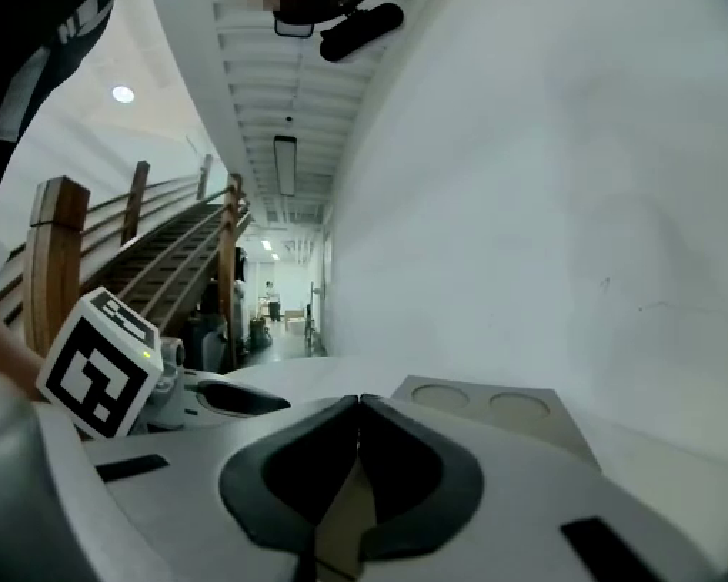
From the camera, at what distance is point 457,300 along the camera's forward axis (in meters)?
0.556

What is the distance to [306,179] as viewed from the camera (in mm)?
2708

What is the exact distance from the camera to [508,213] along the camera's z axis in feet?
1.291

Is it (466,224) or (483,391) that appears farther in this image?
(466,224)

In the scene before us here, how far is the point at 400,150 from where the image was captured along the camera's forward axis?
0.898m

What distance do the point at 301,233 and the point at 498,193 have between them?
3.185 m

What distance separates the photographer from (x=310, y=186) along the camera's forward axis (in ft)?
9.501

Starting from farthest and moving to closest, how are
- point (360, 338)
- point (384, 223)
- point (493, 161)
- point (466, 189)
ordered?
1. point (360, 338)
2. point (384, 223)
3. point (466, 189)
4. point (493, 161)

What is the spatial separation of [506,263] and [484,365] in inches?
9.32

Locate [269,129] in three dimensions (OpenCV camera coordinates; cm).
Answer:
(-100.0, -170.8, 182.6)

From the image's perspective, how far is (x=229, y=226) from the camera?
84.86 inches

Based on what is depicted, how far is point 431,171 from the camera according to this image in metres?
0.669

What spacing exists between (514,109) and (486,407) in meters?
0.583

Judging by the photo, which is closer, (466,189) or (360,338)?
(466,189)

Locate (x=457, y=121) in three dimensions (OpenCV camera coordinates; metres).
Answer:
(0.285, -0.510, 0.518)

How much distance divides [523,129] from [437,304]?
1.662 feet

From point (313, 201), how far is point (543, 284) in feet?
11.211

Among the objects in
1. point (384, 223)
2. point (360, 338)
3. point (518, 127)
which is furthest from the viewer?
point (360, 338)

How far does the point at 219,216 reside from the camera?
2080 millimetres

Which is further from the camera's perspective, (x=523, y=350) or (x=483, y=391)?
(x=523, y=350)

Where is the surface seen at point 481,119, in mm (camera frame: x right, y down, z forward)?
(308, -444, 426)

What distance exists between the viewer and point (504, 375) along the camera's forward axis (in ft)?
1.280

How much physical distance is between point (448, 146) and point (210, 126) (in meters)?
2.188
